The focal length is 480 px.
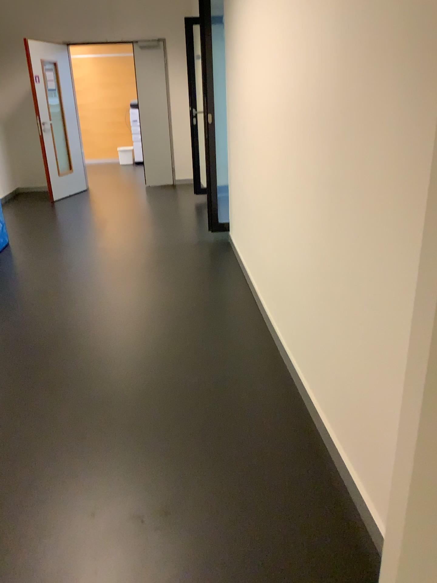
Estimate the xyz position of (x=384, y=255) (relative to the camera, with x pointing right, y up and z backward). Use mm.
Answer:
(432, 78, -1248)

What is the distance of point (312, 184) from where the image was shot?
1858mm

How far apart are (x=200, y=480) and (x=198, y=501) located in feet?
0.31

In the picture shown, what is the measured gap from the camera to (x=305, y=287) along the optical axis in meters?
2.04

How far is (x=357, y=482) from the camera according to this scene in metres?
1.54

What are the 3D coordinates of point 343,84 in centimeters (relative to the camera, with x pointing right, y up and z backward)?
(38, 60, -145)

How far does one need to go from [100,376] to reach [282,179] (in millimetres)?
1303

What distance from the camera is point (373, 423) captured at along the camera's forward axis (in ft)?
4.58

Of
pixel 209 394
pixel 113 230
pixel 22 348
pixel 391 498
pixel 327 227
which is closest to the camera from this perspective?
pixel 391 498

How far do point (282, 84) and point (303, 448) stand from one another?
1558 mm

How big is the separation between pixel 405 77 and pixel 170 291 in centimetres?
246

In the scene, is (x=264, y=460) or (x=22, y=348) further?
(x=22, y=348)

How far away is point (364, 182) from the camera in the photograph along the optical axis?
1.35 metres

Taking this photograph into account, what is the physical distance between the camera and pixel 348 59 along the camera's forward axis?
1394mm

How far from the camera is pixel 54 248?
443 centimetres

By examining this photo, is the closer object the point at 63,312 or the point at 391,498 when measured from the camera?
the point at 391,498

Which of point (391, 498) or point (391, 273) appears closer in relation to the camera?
point (391, 498)

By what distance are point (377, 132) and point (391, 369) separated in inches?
24.1

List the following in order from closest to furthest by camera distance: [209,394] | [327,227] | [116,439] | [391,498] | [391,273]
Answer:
[391,498] → [391,273] → [327,227] → [116,439] → [209,394]

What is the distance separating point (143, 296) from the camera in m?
3.30

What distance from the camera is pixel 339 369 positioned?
1.67 metres

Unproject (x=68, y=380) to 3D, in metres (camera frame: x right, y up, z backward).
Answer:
(-0.73, -0.47, -2.36)

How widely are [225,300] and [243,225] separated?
62 cm
